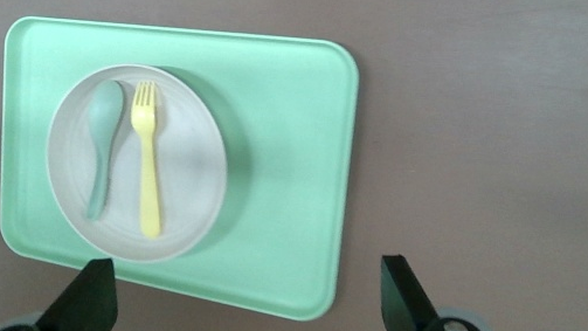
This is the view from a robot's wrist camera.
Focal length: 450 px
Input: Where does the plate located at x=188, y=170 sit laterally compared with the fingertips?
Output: 7.6 cm to the left
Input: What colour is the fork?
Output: The fork is pale yellow.
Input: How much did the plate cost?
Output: Can't tell from the photo.
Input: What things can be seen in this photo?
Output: A tray, a round plate, a spoon and a fork are on a brownish-grey surface, with two dark gripper fingers at the bottom edge.
